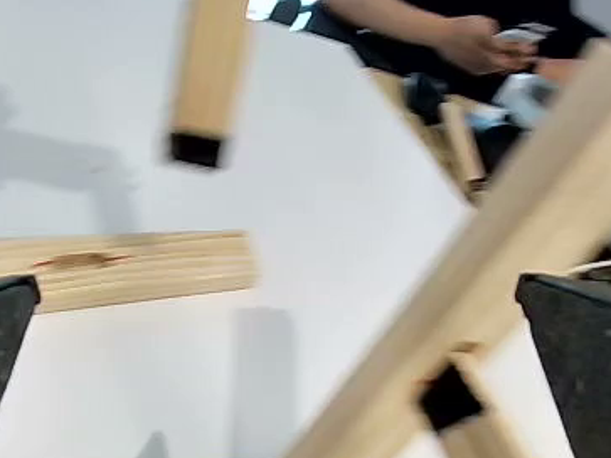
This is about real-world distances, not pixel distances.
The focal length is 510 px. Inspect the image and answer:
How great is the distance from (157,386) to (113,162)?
6.60 inches

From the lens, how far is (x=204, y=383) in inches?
10.55

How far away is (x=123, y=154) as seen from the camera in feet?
1.174

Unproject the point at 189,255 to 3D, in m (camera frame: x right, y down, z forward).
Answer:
(-0.069, 0.016, 0.299)

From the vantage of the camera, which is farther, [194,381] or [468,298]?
[194,381]

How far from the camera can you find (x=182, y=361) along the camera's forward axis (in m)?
0.270

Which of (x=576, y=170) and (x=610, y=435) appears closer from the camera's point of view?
(x=610, y=435)

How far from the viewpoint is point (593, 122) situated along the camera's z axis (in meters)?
0.135

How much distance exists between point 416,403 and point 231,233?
0.621ft

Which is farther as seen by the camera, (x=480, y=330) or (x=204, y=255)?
(x=204, y=255)

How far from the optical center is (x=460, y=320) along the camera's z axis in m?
0.160

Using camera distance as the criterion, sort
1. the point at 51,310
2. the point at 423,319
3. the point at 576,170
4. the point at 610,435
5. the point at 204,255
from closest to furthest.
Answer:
the point at 610,435 < the point at 576,170 < the point at 423,319 < the point at 51,310 < the point at 204,255

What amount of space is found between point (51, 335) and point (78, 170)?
0.124m

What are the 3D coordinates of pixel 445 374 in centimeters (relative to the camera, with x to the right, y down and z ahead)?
(4.6, 4.8, 16.8)

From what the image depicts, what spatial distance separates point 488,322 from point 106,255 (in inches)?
7.77

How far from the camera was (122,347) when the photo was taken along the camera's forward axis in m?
0.259

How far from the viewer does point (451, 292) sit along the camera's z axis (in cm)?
15.9

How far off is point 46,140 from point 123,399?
0.615 feet

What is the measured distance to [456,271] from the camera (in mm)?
158

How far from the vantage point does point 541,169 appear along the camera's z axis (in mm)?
143

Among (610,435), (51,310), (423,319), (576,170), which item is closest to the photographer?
(610,435)

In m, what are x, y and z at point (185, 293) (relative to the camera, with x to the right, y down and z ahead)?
(-0.071, 0.039, 0.298)

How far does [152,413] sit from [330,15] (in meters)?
0.977
